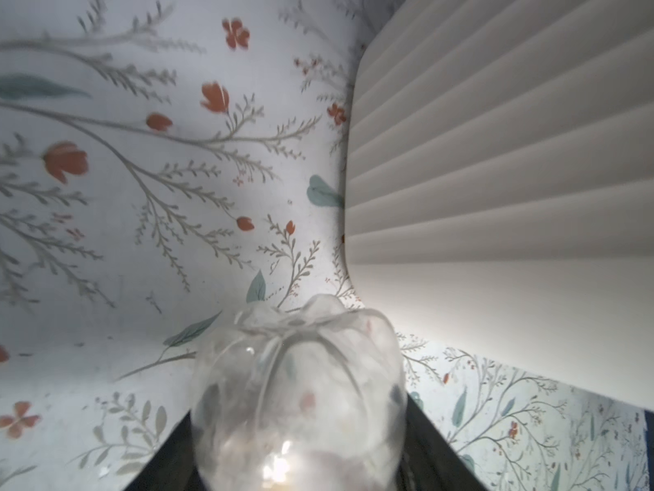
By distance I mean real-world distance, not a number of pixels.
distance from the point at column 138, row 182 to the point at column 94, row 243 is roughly 3.1 centimetres
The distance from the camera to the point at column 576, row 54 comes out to 8.1 centimetres.
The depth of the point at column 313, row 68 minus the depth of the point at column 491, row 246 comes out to 8.3 centimetres.
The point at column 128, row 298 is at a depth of 11.7 centimetres.
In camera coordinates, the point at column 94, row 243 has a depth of 11.1 centimetres.
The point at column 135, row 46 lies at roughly 12.3 centimetres from the camera.
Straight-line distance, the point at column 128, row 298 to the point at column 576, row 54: 17.6 centimetres.
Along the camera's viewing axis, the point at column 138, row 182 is 12.1 centimetres out.
